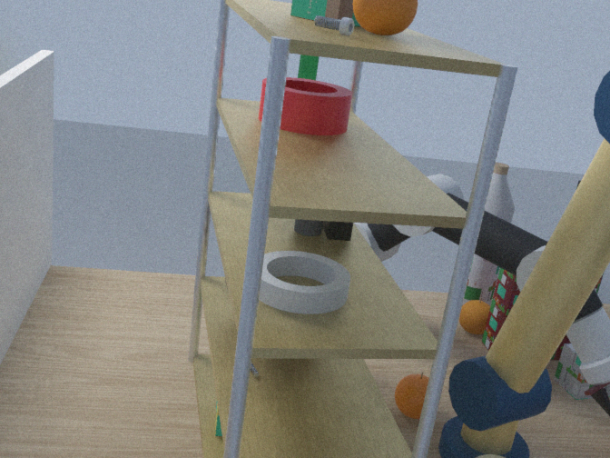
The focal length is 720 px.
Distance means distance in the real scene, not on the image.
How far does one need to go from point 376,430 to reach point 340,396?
6.9cm

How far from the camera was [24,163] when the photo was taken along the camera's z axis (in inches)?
44.20

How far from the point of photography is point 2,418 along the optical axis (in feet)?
3.165

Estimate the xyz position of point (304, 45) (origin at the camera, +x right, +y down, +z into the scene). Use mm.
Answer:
(0, -144, 564)

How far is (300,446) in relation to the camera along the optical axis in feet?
2.472

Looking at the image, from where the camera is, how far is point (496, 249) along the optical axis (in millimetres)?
1075

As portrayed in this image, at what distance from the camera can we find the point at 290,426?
783 mm

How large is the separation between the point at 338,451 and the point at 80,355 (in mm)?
539

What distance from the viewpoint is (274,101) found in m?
0.568

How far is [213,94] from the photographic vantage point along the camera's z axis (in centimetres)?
100.1

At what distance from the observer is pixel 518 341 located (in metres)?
0.892

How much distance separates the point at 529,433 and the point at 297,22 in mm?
729

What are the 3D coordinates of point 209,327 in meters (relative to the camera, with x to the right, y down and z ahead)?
(-0.128, 0.132, 0.962)

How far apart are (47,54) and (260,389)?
0.732 metres
